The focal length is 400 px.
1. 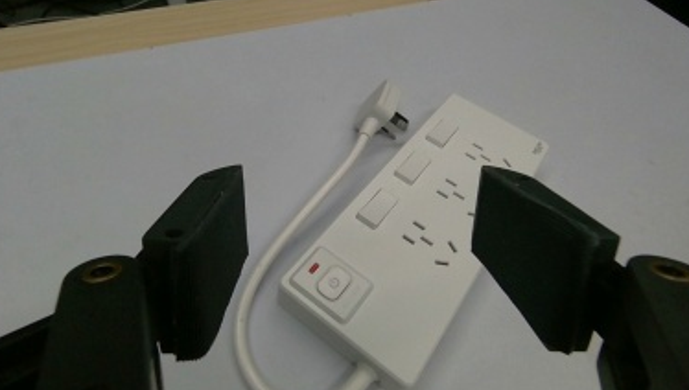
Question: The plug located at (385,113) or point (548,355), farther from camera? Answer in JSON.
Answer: {"value": "plug located at (385,113)"}

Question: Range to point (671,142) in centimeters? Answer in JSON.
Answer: {"value_cm": 35.9}

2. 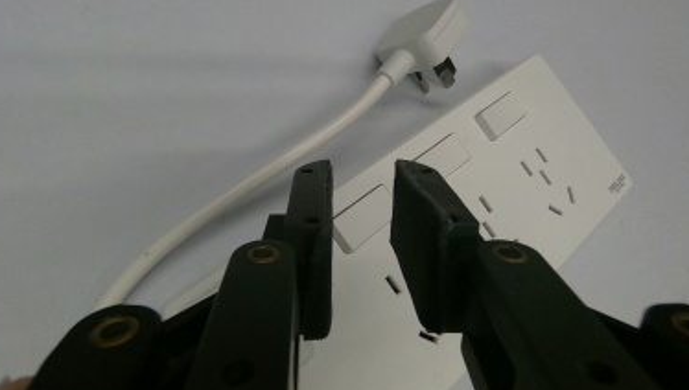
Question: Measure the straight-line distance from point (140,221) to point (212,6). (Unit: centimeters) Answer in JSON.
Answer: {"value_cm": 10.4}

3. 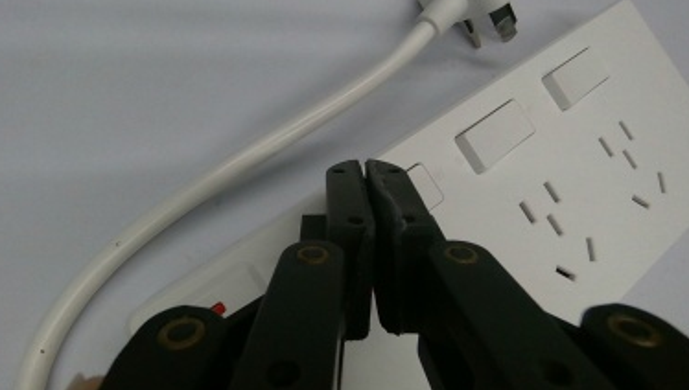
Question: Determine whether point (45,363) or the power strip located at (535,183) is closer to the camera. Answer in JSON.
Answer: {"value": "point (45,363)"}

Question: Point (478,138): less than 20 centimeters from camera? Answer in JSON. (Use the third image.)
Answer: {"value": true}

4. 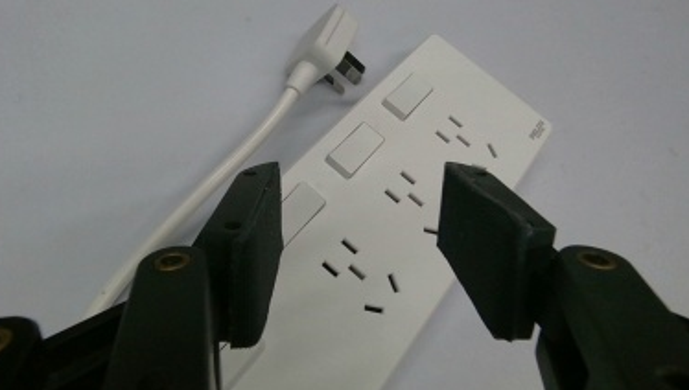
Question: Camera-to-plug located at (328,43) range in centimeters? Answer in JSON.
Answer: {"value_cm": 19.5}

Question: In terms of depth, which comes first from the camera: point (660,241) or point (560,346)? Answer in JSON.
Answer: {"value": "point (560,346)"}

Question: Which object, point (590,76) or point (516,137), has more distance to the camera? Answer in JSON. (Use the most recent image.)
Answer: {"value": "point (590,76)"}

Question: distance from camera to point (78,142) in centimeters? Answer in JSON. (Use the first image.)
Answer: {"value_cm": 28.1}

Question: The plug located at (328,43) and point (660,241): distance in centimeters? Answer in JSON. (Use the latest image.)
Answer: {"value_cm": 21.8}

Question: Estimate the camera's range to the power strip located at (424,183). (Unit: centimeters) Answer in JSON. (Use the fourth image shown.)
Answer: {"value_cm": 18.6}

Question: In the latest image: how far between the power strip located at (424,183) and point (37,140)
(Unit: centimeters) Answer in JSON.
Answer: {"value_cm": 17.9}

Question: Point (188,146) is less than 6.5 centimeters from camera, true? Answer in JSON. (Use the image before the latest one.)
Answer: {"value": false}

